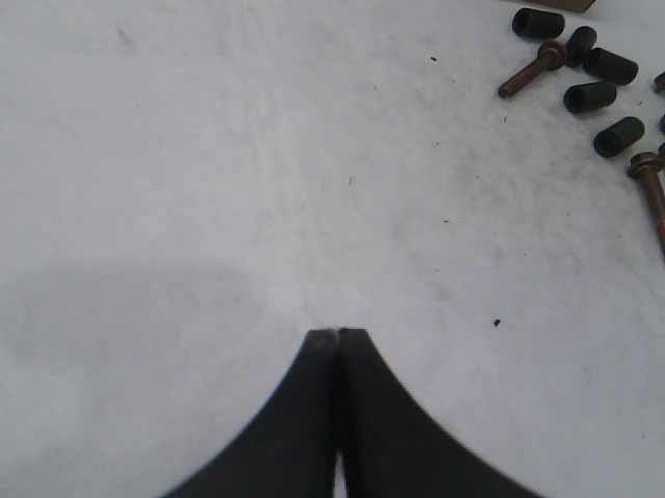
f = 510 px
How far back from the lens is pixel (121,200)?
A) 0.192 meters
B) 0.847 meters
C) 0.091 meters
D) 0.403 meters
A

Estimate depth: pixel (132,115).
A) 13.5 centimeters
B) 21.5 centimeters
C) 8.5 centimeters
B

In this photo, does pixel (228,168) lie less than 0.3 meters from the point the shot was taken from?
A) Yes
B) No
A

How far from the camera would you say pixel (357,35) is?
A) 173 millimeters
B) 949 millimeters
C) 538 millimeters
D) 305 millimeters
D

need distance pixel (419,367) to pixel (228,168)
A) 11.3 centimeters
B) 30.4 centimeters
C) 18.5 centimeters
A

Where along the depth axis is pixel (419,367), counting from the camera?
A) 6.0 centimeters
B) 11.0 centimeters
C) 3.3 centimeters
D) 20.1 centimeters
D

